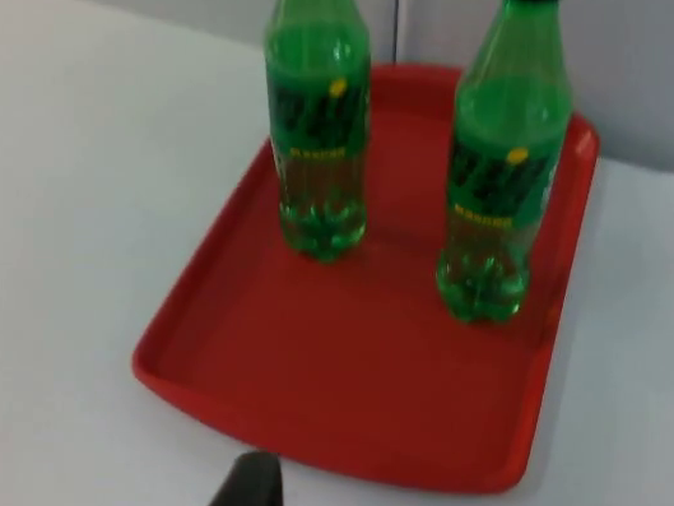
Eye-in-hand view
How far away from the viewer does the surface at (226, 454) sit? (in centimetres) The camera is 47 cm from the surface at (226, 454).
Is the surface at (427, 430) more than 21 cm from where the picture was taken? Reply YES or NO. YES
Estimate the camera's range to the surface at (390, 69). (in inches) Roughly 27 in from the viewpoint.
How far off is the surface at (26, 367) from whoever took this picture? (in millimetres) Its depth is about 516 mm.
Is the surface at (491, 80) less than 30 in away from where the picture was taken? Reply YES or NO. YES
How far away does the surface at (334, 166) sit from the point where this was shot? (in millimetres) About 508 mm from the camera.
